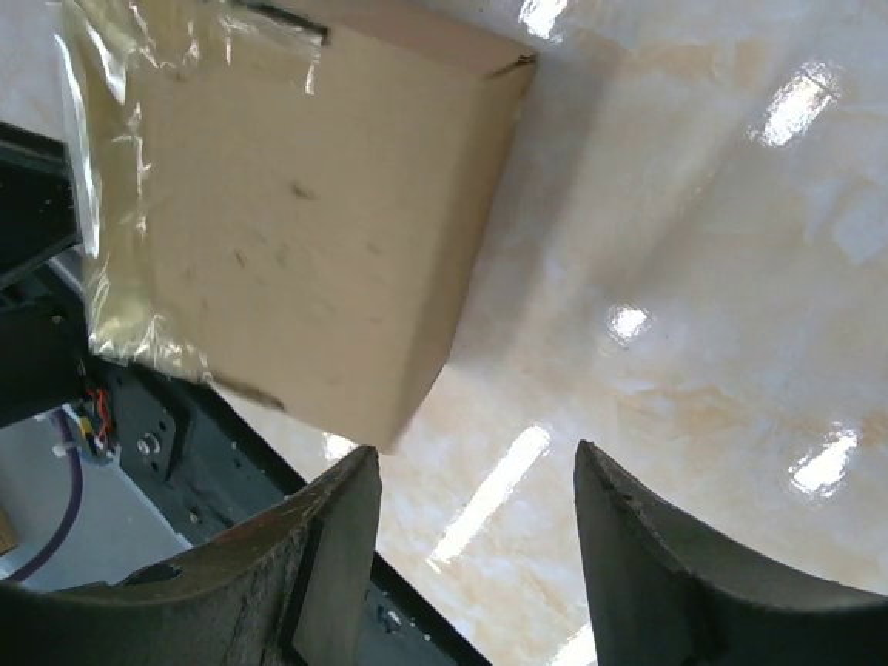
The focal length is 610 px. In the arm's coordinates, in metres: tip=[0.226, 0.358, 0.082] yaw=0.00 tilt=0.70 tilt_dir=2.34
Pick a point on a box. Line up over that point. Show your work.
Box: pixel (289, 170)
Going straight down, the gripper lands at: (583, 368)
Error right in the image ≈ -0.057 m
Error up in the image ≈ 0.065 m
Image right, in the arm's axes = (cos(yaw), sin(yaw)) = (cos(0.00), sin(0.00)) = (1.000, 0.000)
Image up, in the arm's axes = (-sin(yaw), cos(yaw)) = (0.000, 1.000)
Move = error right × image right + error up × image up = -0.057 × (1.000, 0.000) + 0.065 × (0.000, 1.000) = (-0.057, 0.065) m
Goal = tip + move = (0.226, 0.358) + (-0.057, 0.065) = (0.169, 0.423) m
Distance to move = √((-0.057)² + 0.065²) = 0.086 m
Lined up already (within 0.02 m)? 0.086 ≥ 0.02, so no
